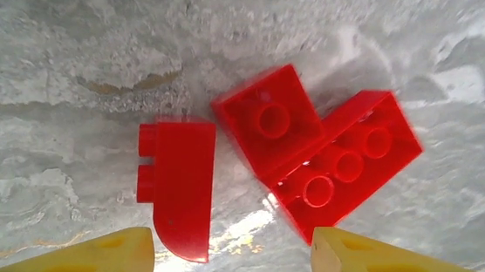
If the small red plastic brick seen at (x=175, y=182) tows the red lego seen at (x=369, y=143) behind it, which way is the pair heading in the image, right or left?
Left

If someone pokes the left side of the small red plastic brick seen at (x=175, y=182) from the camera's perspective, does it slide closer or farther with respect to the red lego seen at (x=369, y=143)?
Closer

